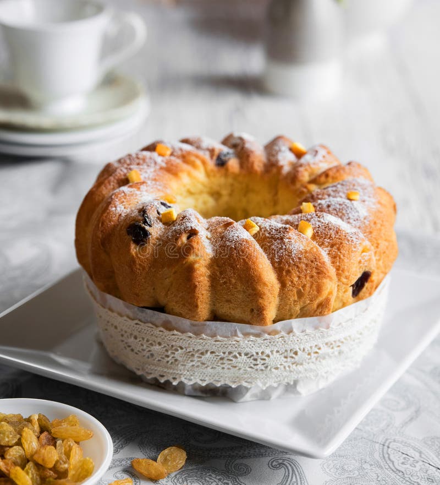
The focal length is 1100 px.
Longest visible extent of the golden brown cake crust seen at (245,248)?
17.0 centimeters
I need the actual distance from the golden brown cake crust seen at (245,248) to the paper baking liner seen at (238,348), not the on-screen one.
5.2 centimeters
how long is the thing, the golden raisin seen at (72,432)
2.0 centimeters
